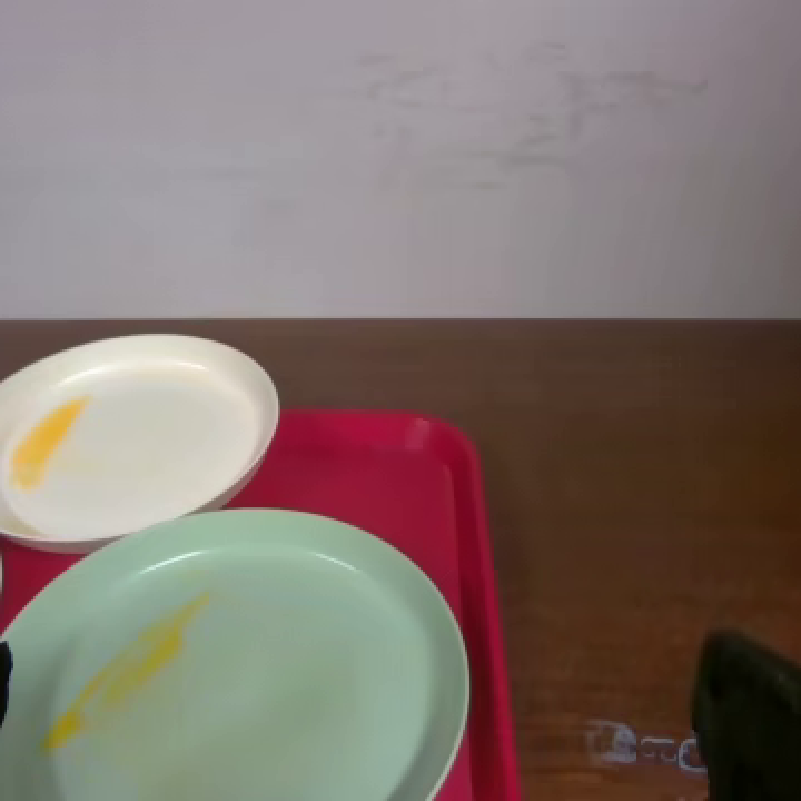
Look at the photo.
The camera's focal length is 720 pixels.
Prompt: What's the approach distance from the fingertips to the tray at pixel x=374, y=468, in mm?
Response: 299

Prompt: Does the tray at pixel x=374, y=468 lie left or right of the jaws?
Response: right

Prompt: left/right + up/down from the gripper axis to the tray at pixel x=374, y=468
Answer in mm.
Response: right by 15, then down by 144

